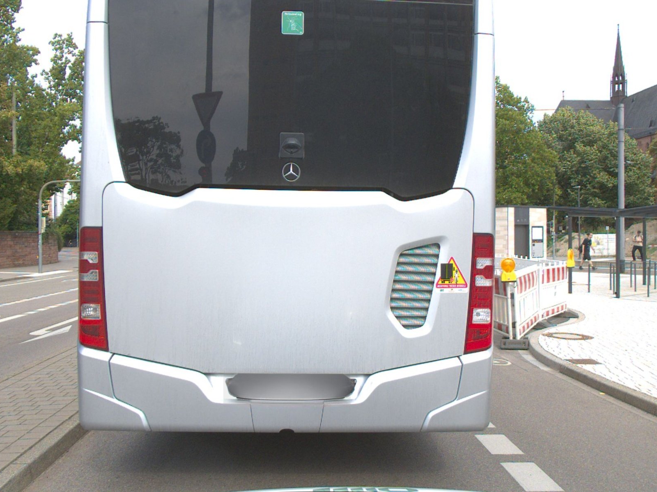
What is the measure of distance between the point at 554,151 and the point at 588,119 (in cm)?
509

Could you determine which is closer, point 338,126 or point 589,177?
point 338,126

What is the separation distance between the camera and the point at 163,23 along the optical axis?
12.5 feet

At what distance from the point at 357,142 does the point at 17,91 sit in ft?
151

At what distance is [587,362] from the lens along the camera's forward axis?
8.09m

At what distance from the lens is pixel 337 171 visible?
377cm

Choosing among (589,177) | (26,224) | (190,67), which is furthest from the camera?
(589,177)

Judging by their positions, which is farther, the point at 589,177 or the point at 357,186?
the point at 589,177

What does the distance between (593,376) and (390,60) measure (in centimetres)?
513

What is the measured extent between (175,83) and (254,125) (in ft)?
1.61

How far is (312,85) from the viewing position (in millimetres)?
3785

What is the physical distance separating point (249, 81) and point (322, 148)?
0.55m

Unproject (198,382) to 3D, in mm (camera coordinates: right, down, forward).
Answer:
(-738, 737, 3752)

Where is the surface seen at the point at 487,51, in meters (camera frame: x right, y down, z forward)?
(0.94, -1.09, 3.89)

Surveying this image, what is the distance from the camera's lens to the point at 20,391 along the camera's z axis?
635 centimetres

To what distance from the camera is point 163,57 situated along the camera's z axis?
3.78m

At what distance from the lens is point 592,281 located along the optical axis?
2464 cm

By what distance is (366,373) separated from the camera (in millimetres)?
3779

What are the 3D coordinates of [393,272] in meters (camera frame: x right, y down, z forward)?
(0.37, 0.15, 3.80)

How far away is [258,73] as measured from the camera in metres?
3.80

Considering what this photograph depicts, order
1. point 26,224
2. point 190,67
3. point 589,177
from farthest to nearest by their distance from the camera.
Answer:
1. point 589,177
2. point 26,224
3. point 190,67

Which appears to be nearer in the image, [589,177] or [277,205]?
[277,205]

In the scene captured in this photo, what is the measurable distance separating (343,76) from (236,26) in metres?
0.68
